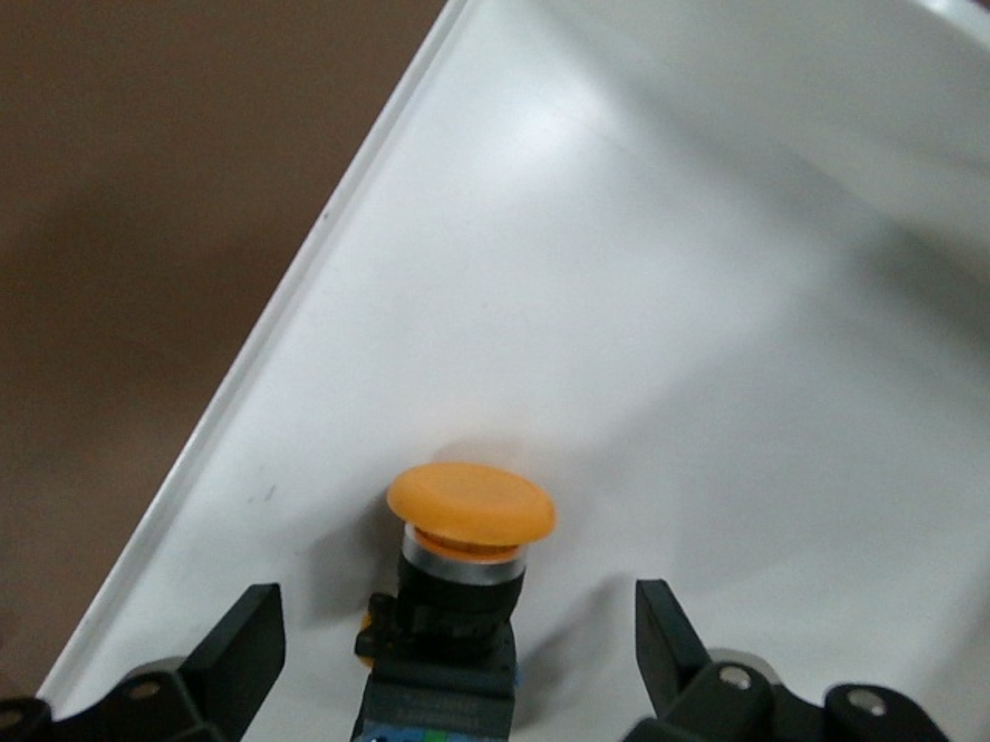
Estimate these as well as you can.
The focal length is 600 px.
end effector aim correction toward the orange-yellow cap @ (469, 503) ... 0.4 cm to the right, 3.3 cm up.
